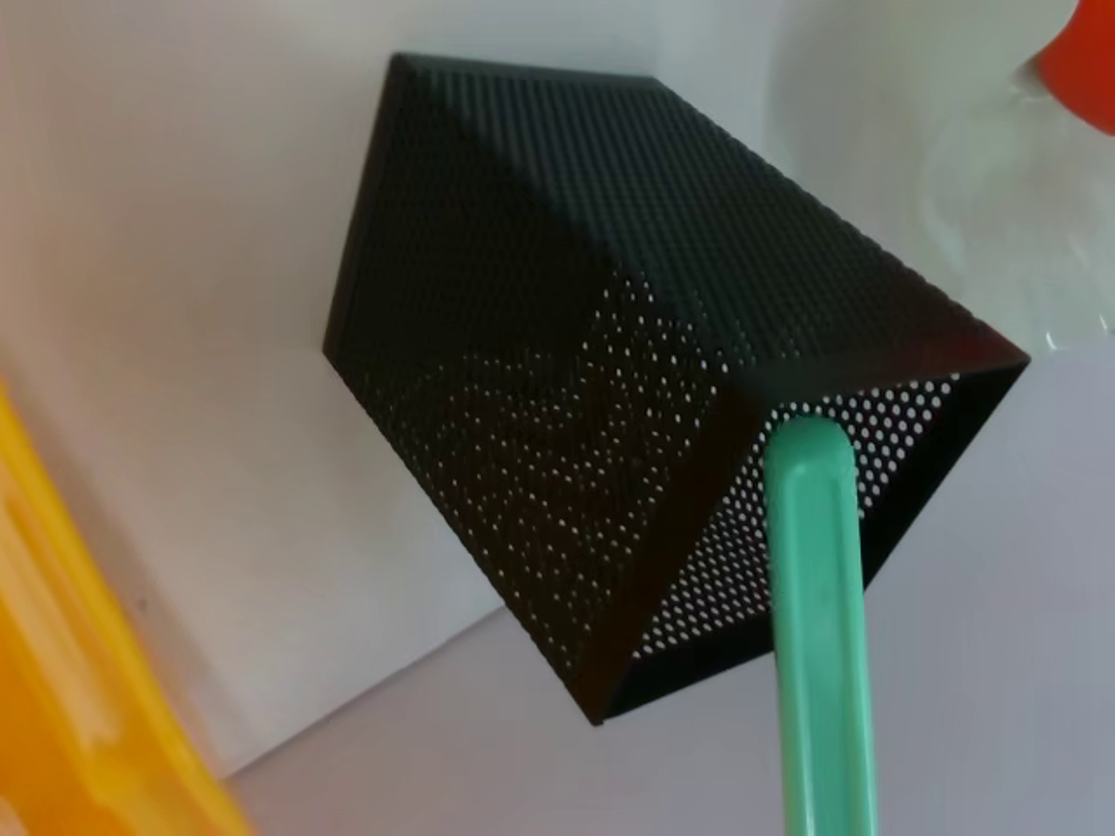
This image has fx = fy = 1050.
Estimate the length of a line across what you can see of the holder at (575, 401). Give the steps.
Real size ≈ 10.0 cm
Edges: (464, 546), (754, 153)
Size in the image = √((754 - 464)² + (546 - 153)²) = 488 px
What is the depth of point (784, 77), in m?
0.271
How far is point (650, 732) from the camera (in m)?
0.334
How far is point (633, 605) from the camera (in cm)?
16.7
